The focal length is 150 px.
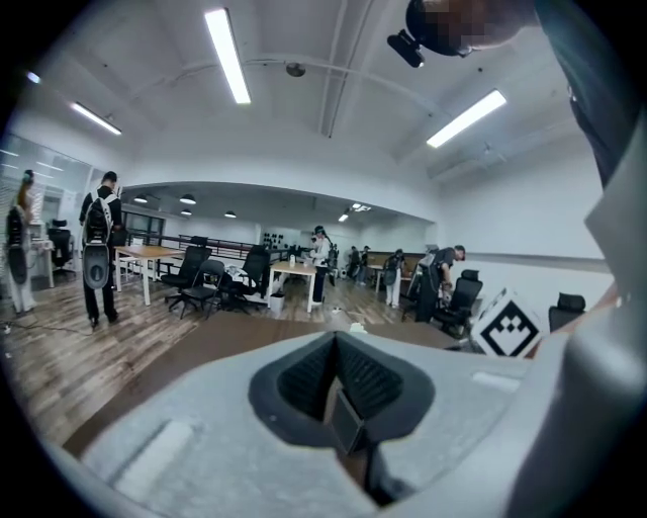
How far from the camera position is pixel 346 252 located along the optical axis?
17.042 feet

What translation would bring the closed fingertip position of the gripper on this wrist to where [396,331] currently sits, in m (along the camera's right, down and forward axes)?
(0.370, 0.367, 0.664)

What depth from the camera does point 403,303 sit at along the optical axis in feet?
12.872

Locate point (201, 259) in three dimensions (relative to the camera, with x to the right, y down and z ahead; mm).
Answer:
(-2158, 40, 2129)

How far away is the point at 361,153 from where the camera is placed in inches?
111.47

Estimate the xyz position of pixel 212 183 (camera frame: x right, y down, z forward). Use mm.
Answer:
(-2387, -1501, 2488)

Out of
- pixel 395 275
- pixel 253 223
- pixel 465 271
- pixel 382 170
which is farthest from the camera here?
pixel 253 223

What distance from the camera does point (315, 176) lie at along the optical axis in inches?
106.92

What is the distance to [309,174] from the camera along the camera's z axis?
8.849 feet

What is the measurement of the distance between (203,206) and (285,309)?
4539mm

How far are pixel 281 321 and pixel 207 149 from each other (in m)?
3.877

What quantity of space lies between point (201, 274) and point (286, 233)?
3.093 m

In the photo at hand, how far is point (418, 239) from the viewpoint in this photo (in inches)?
157.09

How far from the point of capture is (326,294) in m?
3.953

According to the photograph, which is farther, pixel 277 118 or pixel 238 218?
pixel 238 218

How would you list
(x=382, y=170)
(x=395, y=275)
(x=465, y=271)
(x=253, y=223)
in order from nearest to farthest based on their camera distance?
(x=465, y=271) → (x=382, y=170) → (x=395, y=275) → (x=253, y=223)

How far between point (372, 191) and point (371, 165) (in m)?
0.610

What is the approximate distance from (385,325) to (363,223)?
4.775m

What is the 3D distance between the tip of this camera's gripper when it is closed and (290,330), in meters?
0.660

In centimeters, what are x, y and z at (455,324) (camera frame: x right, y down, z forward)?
(181.7, 97.5, 173.8)

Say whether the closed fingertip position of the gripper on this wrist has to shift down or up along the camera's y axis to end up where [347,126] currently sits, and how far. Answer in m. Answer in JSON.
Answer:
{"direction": "up", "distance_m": 2.576}

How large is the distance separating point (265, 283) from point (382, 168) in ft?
11.158

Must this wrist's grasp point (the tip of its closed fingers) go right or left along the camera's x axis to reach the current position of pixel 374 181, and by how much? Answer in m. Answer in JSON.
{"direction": "right", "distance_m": 0.913}

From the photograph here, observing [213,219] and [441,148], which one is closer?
[441,148]

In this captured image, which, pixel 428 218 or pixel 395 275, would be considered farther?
pixel 395 275

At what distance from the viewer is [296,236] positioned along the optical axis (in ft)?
15.932

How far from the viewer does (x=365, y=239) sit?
600.4 centimetres
